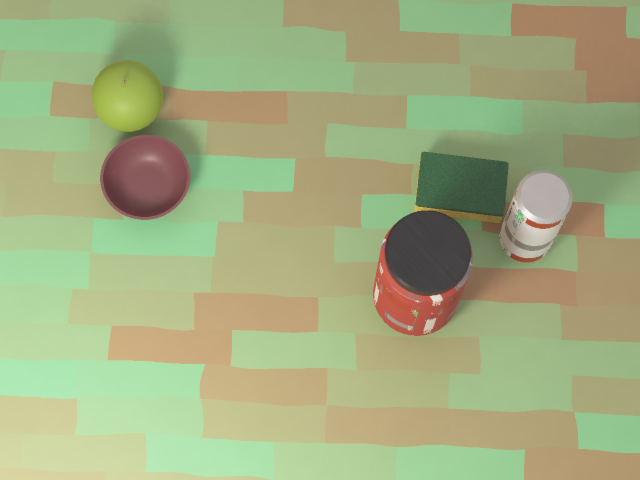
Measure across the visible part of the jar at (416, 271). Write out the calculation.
Actual size ≈ 8.2 cm
Opposite edges: (378, 262), (465, 284)
Size in pixels = √((465 - 378)² + (284 - 262)²) = 90 px
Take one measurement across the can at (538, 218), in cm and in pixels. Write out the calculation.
Actual size ≈ 5.2 cm
Opposite edges: (510, 204), (559, 228)
Size in pixels = √((559 - 510)² + (228 - 204)²) = 55 px
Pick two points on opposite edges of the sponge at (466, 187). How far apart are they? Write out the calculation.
Actual size ≈ 8.8 cm
Opposite edges: (417, 182), (505, 192)
Size in pixels = √((505 - 417)² + (192 - 182)²) = 89 px
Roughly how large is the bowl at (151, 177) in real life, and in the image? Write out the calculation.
Actual size ≈ 8.9 cm
Opposite edges: (100, 177), (189, 177)
Size in pixels = 189 - 100 = 89 px
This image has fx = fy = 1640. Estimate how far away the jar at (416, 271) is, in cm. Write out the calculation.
Depth = focal length × actual size / size in pixels = 1640 × 8.2 / 90 = 149.4 cm
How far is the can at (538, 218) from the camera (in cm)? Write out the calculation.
Depth = focal length × actual size / size in pixels = 1640 × 5.2 / 55 = 155.1 cm
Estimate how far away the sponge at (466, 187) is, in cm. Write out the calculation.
Depth = focal length × actual size / size in pixels = 1640 × 8.8 / 89 = 162.2 cm
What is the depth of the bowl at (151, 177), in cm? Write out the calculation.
Depth = focal length × actual size / size in pixels = 1640 × 8.9 / 89 = 164.0 cm
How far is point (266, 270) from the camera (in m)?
1.641
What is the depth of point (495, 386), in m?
1.611
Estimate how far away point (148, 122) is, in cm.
165.2
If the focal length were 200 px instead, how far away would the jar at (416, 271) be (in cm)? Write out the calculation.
Depth = focal length × actual size / size in pixels = 200 × 8.2 / 90 = 18.2 cm
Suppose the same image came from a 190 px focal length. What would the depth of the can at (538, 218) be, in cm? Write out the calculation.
Depth = focal length × actual size / size in pixels = 190 × 5.2 / 55 = 18.0 cm
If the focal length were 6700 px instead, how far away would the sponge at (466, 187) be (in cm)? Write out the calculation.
Depth = focal length × actual size / size in pixels = 6700 × 8.8 / 89 = 662.5 cm
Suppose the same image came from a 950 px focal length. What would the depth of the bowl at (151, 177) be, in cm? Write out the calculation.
Depth = focal length × actual size / size in pixels = 950 × 8.9 / 89 = 95.0 cm
